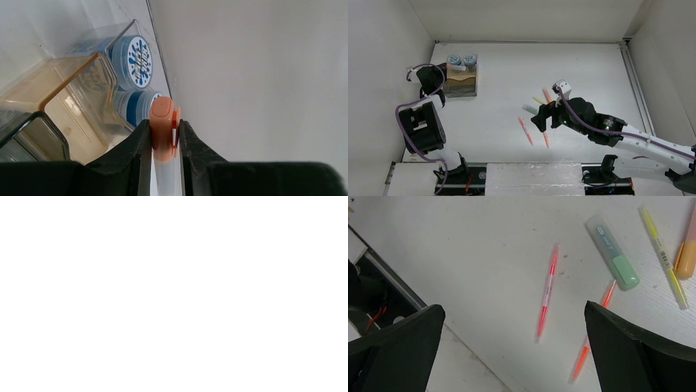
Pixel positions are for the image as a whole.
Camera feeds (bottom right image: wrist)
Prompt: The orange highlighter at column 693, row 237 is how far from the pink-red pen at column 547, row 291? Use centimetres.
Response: 20.3cm

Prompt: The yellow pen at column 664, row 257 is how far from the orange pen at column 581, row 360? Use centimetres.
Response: 17.6cm

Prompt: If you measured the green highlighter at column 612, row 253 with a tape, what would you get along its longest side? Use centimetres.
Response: 11.8cm

